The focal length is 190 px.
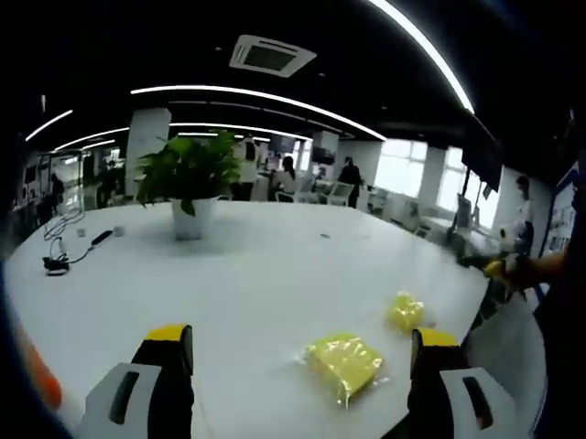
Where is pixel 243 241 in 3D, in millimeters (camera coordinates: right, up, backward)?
(-185, -9, -580)

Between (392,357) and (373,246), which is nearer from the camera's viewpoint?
(392,357)

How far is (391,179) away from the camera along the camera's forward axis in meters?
5.072

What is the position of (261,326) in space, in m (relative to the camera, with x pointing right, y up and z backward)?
(-0.067, -0.142, -0.285)

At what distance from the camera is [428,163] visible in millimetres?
4067

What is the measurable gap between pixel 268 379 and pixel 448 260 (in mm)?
923

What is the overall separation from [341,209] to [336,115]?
3.812m

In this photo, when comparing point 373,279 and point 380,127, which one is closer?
point 373,279

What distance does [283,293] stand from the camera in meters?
0.381

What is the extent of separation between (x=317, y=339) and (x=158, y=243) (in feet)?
1.645

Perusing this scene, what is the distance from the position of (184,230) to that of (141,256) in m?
0.165

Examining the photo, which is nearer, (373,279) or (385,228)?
(373,279)

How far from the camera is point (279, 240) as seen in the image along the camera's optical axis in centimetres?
63.4

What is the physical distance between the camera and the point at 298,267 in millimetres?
492

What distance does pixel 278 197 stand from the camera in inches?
120.98

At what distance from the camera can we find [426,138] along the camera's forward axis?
3.877 m

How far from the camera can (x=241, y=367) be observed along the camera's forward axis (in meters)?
0.206
